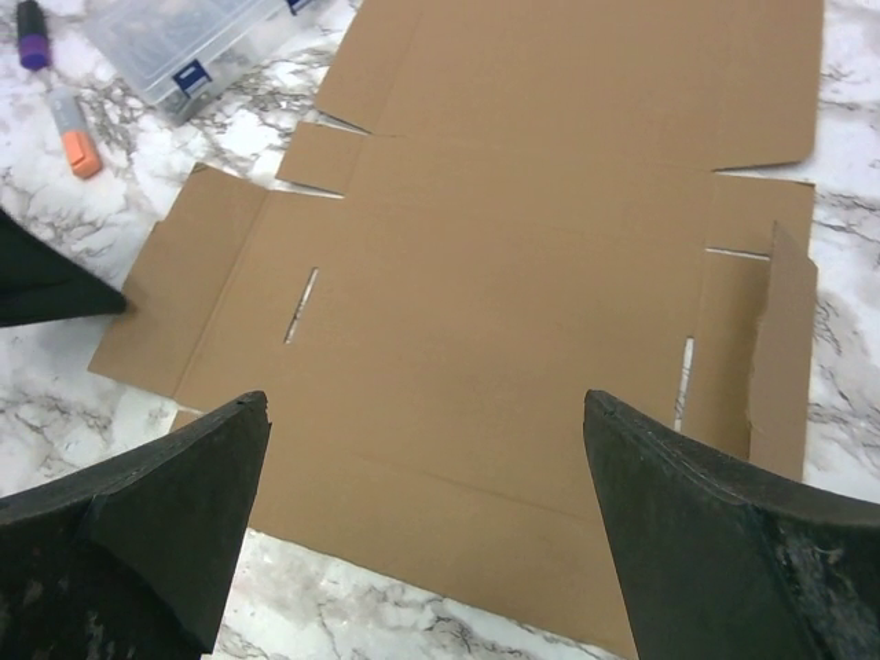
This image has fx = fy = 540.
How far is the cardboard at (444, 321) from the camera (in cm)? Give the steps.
True span: about 45.8 cm
Endpoints: (132, 314), (810, 330)
Apparent span = sqrt((810 - 132)^2 + (330 - 314)^2) = 678 px
Depth = focal length * true span / apparent span = 540 * 45.8 / 678 = 36.5 cm
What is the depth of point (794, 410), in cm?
29.7
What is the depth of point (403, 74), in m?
0.447
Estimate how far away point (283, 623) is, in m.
0.308
